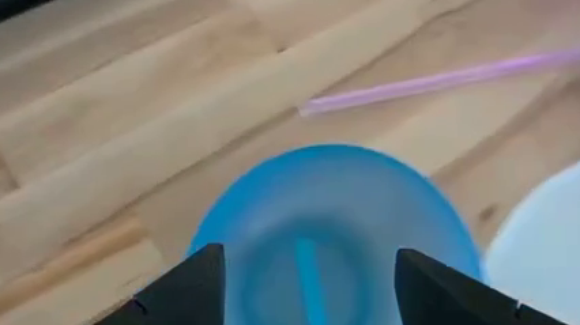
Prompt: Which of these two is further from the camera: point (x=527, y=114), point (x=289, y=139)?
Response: Point (x=527, y=114).

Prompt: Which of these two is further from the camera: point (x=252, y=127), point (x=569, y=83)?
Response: Point (x=569, y=83).

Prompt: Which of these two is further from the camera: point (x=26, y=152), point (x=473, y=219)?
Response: Point (x=473, y=219).

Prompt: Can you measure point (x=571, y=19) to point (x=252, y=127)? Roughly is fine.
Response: 30 cm.

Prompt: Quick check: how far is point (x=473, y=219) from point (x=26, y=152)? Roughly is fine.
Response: 30 cm.

